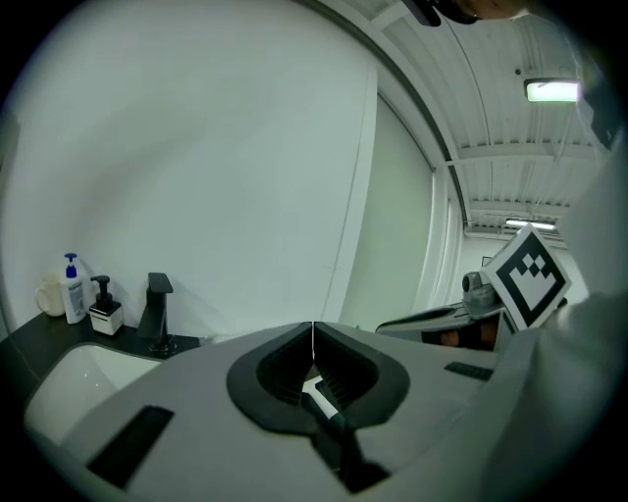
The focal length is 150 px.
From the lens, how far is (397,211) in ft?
3.31

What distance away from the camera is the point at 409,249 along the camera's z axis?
1.18m

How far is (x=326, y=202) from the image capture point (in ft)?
1.61

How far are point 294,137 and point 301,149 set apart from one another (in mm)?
45

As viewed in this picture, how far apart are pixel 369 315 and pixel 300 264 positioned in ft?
2.46

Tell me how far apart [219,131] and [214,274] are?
0.38 m

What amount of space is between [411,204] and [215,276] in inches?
57.79

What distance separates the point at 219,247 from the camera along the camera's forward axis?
0.34 meters

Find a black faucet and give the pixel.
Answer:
[155, 312]

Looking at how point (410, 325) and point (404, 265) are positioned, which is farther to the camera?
point (404, 265)

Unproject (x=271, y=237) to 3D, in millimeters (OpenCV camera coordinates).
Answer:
(-120, -37, 411)

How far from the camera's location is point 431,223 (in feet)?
4.97

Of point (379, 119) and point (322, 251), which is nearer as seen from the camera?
point (322, 251)

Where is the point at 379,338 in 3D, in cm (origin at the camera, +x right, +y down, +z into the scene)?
(3.8, 5.2, 7.5)

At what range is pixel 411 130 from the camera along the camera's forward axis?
3.656 ft

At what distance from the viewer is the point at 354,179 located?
548mm

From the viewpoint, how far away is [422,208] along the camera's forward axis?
131.6 cm

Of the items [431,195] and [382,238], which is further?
[431,195]
